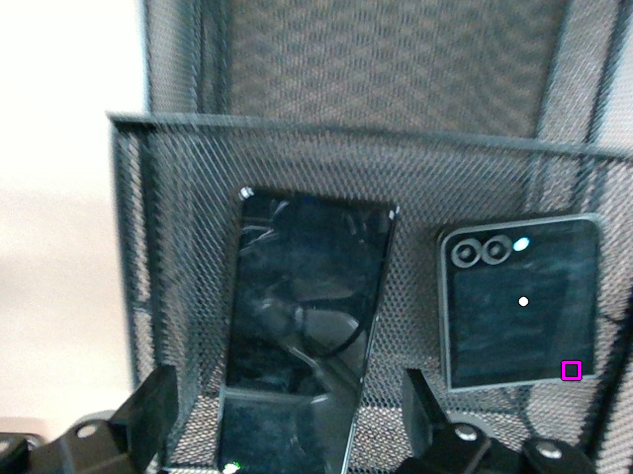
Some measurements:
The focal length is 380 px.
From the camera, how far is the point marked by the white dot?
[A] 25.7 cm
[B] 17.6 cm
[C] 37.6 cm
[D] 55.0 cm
B

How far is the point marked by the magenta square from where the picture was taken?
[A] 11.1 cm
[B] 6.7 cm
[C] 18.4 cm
C

